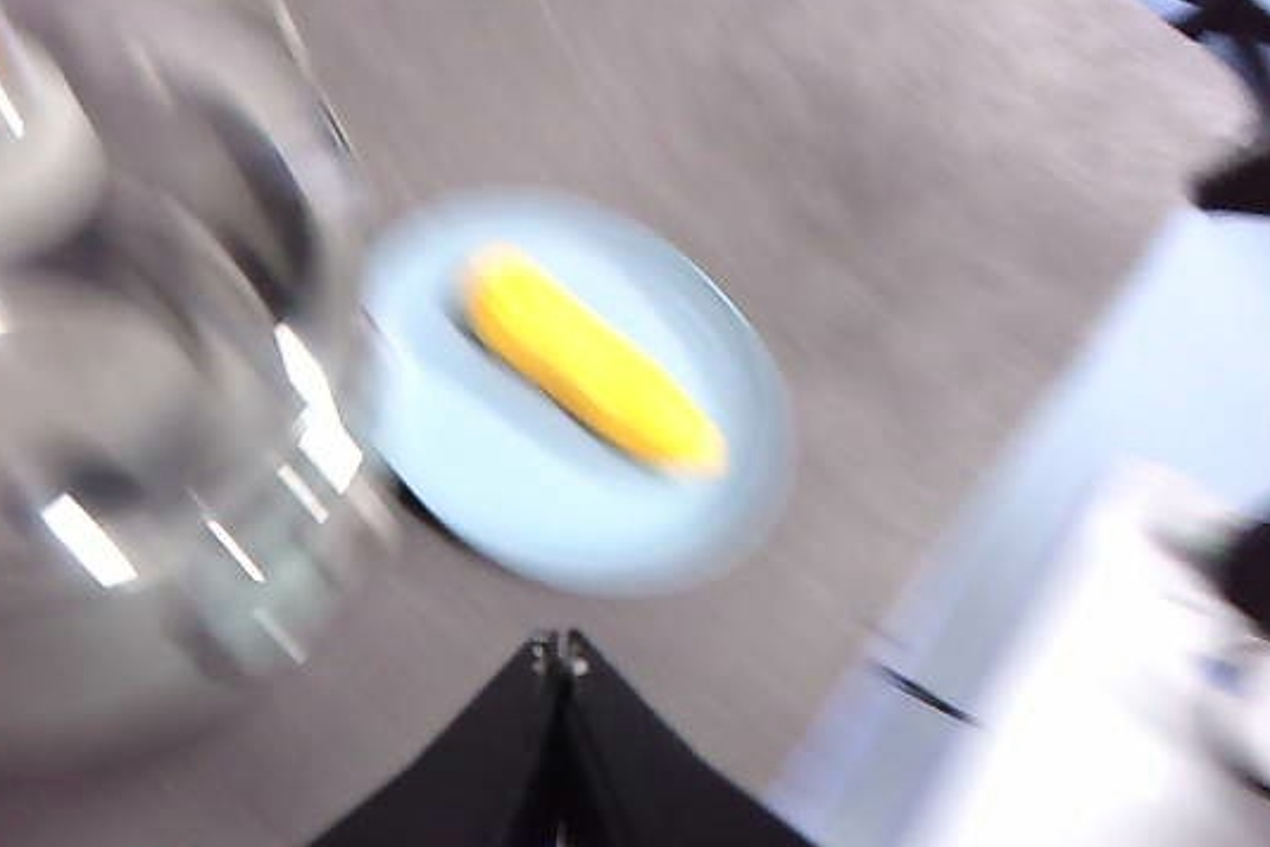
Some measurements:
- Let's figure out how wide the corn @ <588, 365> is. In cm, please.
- 4.5 cm
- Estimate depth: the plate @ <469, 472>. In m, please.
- 0.478 m
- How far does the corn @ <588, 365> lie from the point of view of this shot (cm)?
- 49.1 cm
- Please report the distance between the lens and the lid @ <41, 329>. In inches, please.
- 17.3 in
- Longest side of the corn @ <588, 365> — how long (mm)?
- 151 mm
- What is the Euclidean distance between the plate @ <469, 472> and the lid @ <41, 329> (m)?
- 0.184 m
